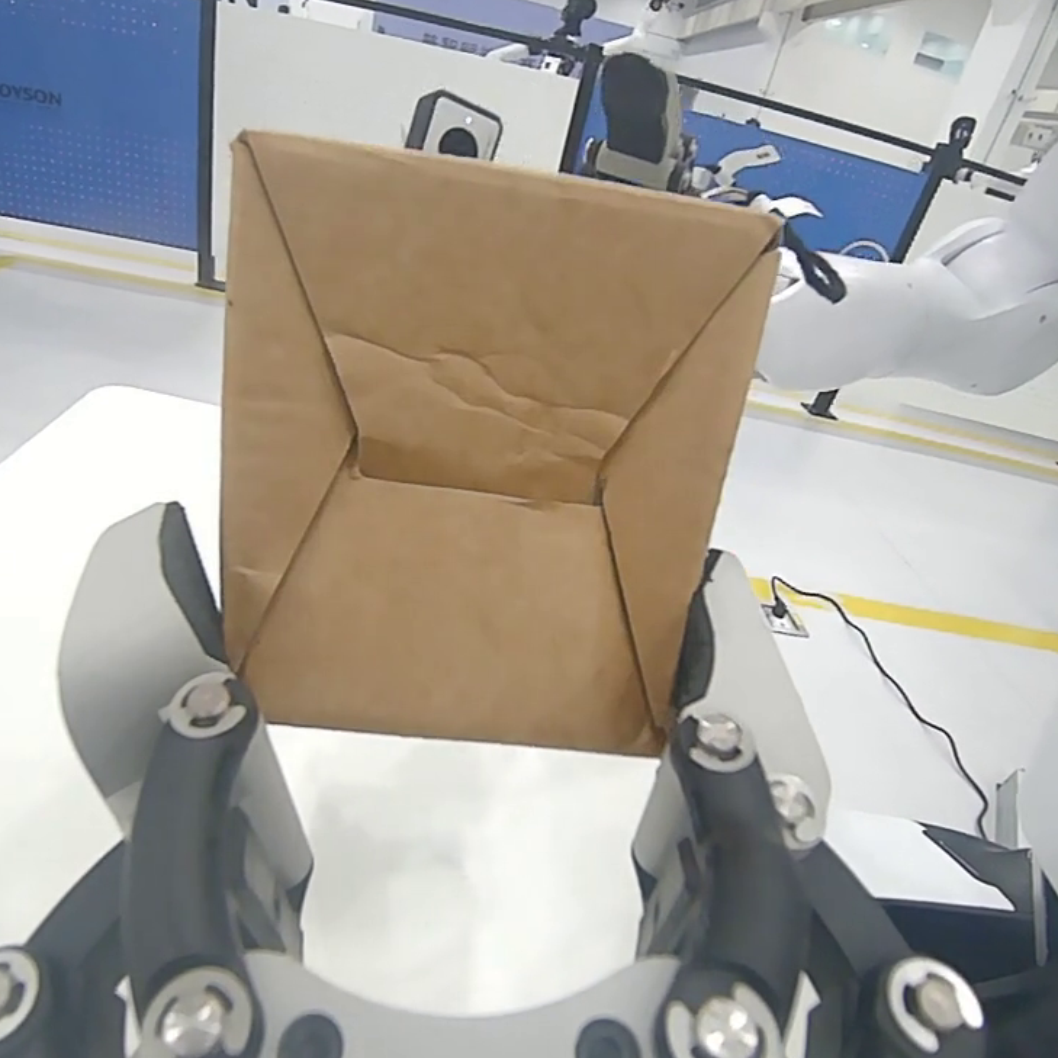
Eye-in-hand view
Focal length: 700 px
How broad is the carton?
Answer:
approximately 0.077m
